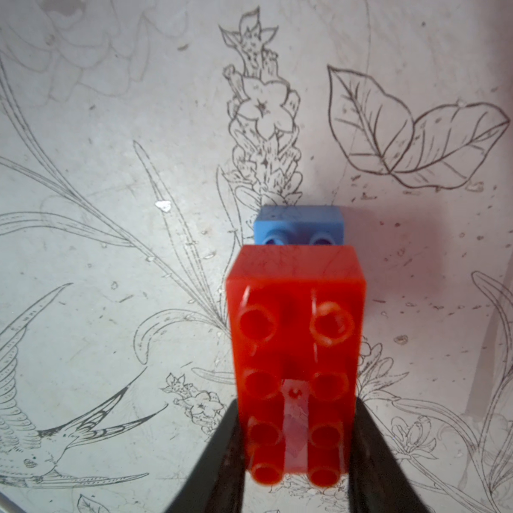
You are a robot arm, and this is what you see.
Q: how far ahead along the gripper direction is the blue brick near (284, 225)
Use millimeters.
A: 36 mm
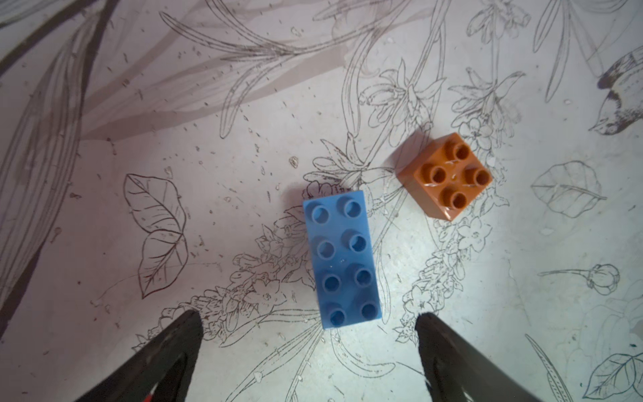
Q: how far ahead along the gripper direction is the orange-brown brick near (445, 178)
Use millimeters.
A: 44 mm
